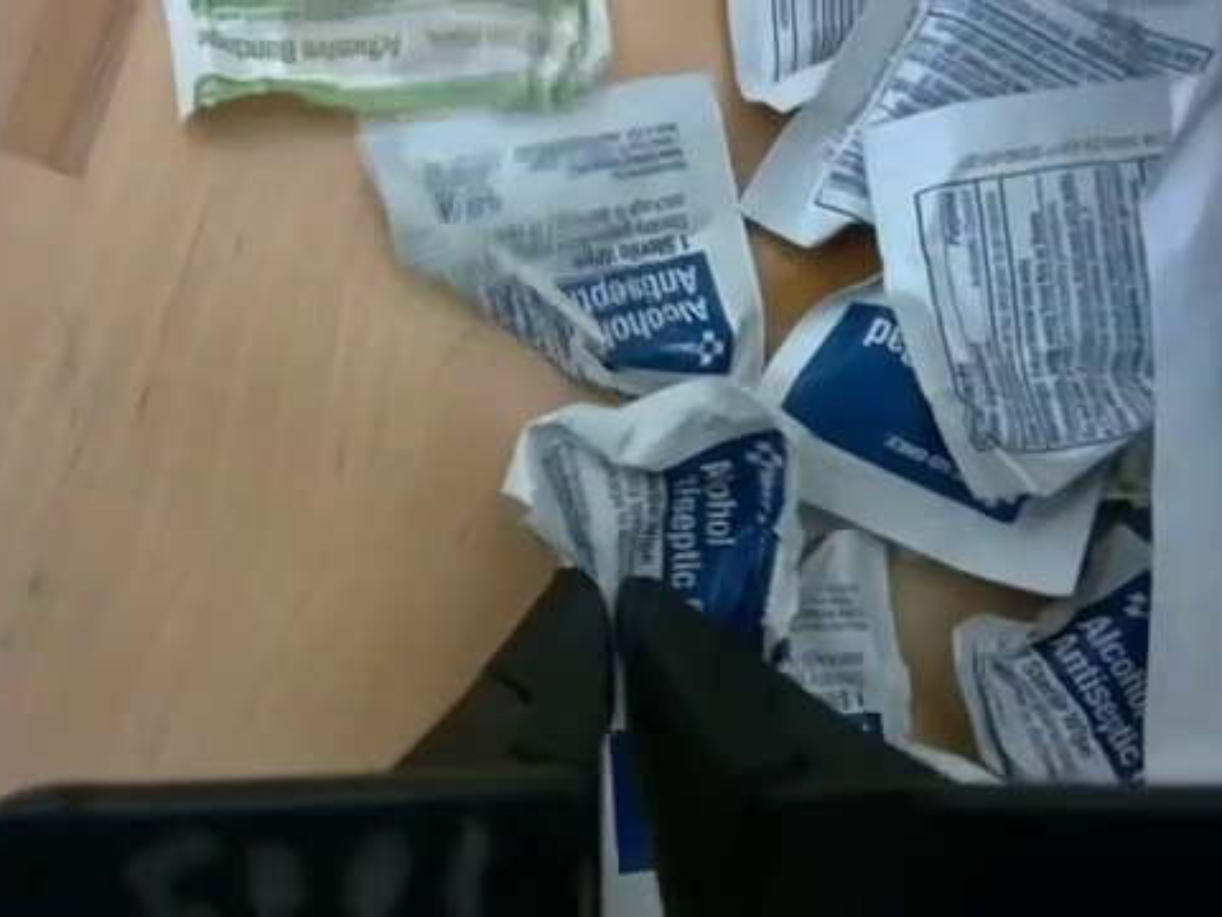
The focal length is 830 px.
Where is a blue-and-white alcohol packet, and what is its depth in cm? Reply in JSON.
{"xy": [678, 510], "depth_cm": 10.4}
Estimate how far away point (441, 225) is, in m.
0.104
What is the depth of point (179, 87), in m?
0.099
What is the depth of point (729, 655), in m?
0.081
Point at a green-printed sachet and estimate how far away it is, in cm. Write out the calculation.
Pixel: (383, 47)
Endpoints: (171, 59), (607, 59)
Size in pixels = 607 - 171 = 436 px
True size: about 5.4 cm
Depth = focal length * true size / size in pixels = 830 * 5.4 / 436 = 10.3 cm
